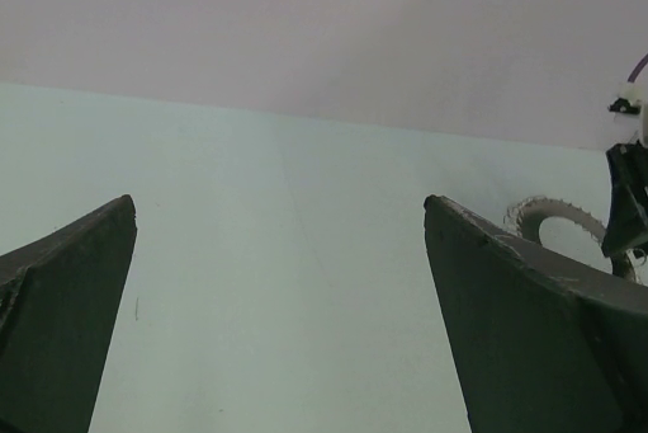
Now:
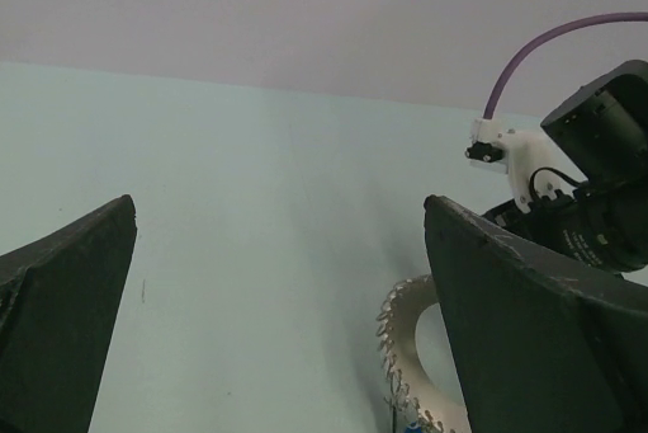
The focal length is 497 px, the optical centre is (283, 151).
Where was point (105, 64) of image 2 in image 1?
[101, 85]
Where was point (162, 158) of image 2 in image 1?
[157, 177]
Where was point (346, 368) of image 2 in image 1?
[337, 385]
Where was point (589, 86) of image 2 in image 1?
moved
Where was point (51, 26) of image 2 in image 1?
[49, 47]
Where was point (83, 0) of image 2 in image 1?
[81, 23]
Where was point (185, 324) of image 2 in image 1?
[178, 340]
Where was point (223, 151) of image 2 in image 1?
[216, 171]
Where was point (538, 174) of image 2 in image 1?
moved
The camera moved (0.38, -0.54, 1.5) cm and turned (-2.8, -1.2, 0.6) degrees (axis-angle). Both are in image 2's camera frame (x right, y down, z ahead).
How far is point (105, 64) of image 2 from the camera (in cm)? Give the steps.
Match in image 1: (101, 85)
Lens distortion: small
Without the rotation = (101, 85) rotated by (2.8, 1.2, -0.6) degrees = (111, 63)
Disparity in x = 111 − 105 = 6 px, too small to triangulate
Depth ≈ 72.9 cm
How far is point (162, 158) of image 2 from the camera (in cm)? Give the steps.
Match in image 1: (157, 177)
Lens distortion: small
Without the rotation = (157, 177) rotated by (2.8, 1.2, -0.6) degrees = (168, 154)
Disparity in x = 168 − 162 = 6 px, too small to triangulate
Depth ≈ 61.8 cm
